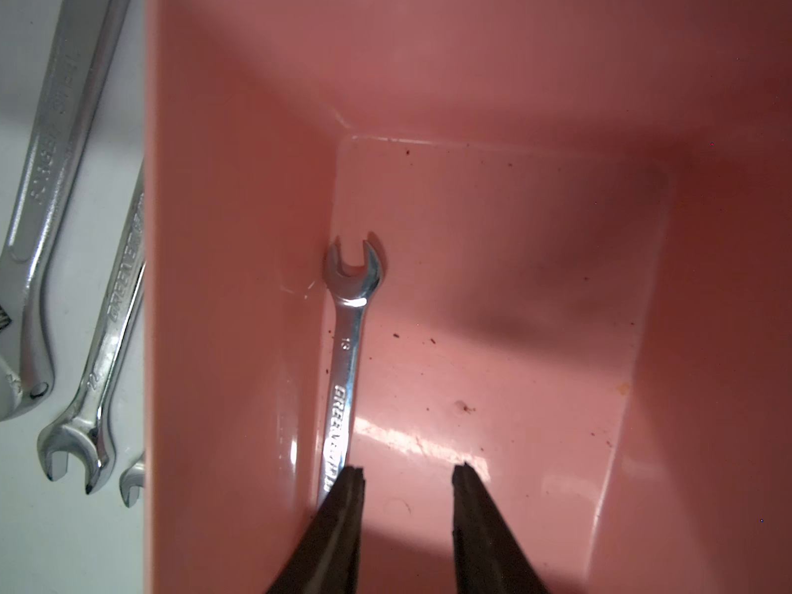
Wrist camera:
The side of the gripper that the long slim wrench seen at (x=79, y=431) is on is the left.
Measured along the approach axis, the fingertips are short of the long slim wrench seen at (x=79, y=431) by seven centimetres.
